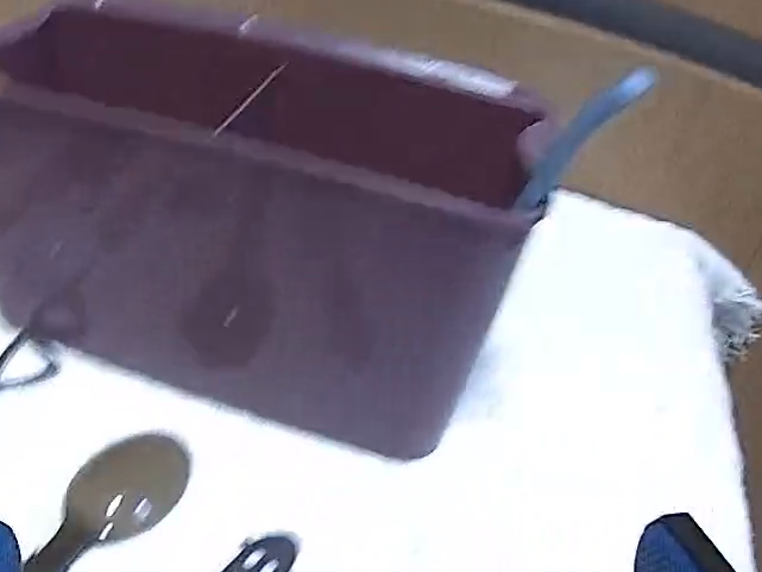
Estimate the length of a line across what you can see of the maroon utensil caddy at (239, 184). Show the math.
Real size ≈ 13.0 cm
Edge pixels: (177, 387), (287, 32)
Size in pixels = √((287 − 177)² + (387 − 32)²) = 372 px
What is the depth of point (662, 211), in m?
0.400
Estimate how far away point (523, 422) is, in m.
0.266
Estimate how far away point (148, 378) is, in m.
0.257
